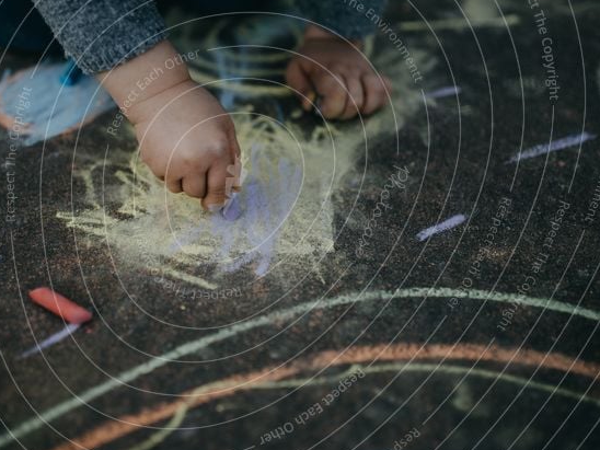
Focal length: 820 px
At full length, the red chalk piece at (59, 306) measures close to 6.0 centimeters.
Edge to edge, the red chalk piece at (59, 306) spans 1.7 centimeters.
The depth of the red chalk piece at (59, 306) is 73.6 centimeters.
